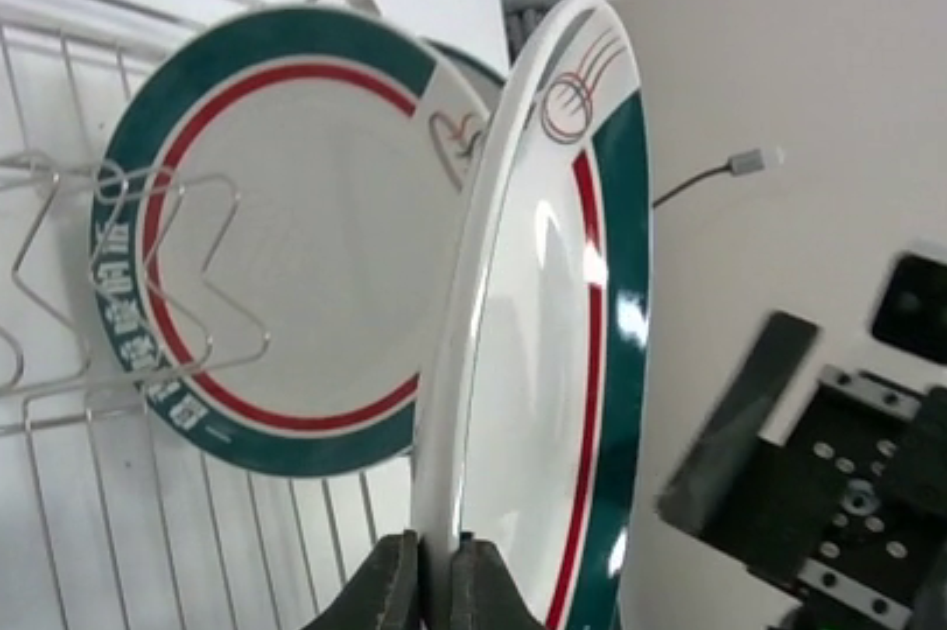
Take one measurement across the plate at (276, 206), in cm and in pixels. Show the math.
True span ≈ 19.5 cm
Opposite edges: (221, 458), (325, 8)
Span in the image = √((325 − 221)² + (458 − 8)²) = 462 px
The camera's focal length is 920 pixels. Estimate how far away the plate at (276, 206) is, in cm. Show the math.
Depth = focal length × true span ÷ span in the image = 920 × 19.5 ÷ 462 = 38.8 cm
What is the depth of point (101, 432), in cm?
42.3
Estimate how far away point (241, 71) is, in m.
0.383
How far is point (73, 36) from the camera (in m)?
0.430
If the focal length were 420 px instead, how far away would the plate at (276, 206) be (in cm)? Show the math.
Depth = focal length × true span ÷ span in the image = 420 × 19.5 ÷ 462 = 17.7 cm
